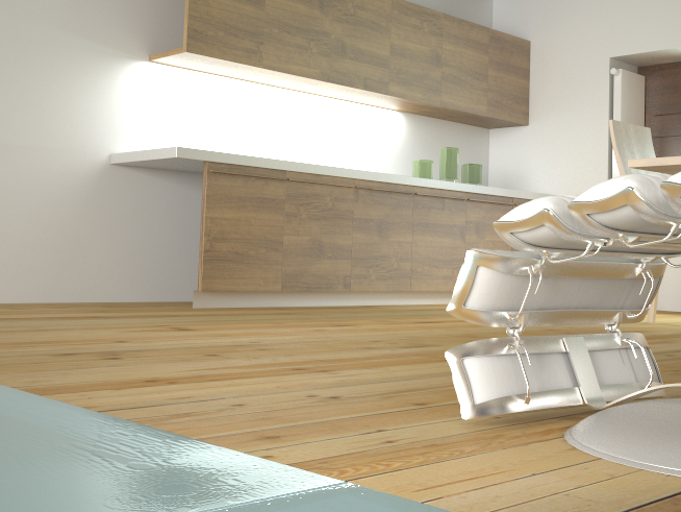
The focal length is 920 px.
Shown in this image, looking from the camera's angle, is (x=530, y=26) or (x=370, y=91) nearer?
(x=370, y=91)

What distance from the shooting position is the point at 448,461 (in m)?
1.30

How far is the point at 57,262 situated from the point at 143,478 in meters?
3.91

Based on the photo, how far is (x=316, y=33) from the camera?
5.52 m

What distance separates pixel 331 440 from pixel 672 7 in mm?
5583

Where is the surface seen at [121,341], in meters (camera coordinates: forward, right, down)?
(2.90, -0.67, 0.26)

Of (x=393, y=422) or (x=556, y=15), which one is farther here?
(x=556, y=15)

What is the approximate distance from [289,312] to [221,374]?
8.23 ft

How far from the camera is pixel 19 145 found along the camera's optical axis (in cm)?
472

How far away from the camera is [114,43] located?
504 cm

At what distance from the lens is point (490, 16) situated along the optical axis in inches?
286

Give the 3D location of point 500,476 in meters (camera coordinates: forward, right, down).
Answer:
(1.22, 0.21, 0.29)

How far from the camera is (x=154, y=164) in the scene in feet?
16.3

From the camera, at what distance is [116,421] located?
1541mm

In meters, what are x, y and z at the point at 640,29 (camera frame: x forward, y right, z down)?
(6.30, 2.11, -1.59)

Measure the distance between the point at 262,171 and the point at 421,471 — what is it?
383 cm

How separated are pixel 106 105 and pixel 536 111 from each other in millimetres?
3375

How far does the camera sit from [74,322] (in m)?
3.59

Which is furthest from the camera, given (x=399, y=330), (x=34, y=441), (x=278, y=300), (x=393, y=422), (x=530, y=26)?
(x=530, y=26)

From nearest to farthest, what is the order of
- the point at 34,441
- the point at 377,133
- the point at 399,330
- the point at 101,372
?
1. the point at 34,441
2. the point at 101,372
3. the point at 399,330
4. the point at 377,133

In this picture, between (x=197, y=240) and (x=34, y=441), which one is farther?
(x=197, y=240)

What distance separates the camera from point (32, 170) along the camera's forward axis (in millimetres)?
4766

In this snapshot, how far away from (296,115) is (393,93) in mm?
651
